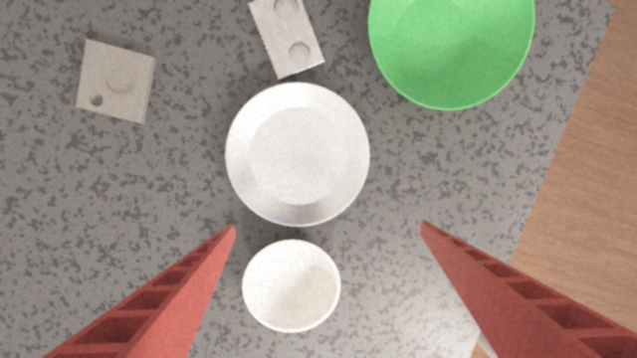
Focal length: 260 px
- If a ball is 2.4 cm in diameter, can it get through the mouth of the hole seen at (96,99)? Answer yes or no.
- no
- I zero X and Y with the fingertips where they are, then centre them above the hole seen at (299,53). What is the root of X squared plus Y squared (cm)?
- about 16.5 cm
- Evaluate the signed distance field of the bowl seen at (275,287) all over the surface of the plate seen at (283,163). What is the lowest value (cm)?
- about 1.8 cm
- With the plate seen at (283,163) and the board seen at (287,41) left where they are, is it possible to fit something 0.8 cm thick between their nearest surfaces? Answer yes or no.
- yes
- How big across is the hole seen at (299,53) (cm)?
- about 2.8 cm
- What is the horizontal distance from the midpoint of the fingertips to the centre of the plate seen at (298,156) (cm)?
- about 4.0 cm
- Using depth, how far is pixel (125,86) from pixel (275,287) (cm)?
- about 33.3 cm
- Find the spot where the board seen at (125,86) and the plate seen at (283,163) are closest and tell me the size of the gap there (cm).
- about 11.6 cm
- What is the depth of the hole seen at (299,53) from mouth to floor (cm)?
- about 1.0 cm
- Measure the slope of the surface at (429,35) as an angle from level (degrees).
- about 0°
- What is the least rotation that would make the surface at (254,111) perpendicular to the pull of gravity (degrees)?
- about 34°
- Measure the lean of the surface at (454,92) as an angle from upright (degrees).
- about 45°
